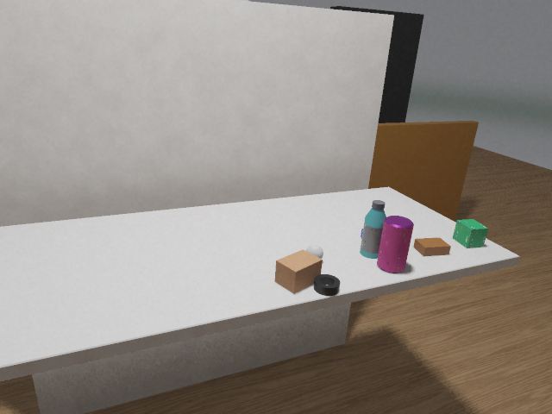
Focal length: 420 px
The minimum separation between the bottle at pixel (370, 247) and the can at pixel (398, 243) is 1.2 cm.
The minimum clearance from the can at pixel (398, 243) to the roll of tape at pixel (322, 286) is 13.7 cm.
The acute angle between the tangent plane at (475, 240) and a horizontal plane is 90°.
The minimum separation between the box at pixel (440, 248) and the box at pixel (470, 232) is 7.1 cm.
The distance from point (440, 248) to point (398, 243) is 18.9 cm.
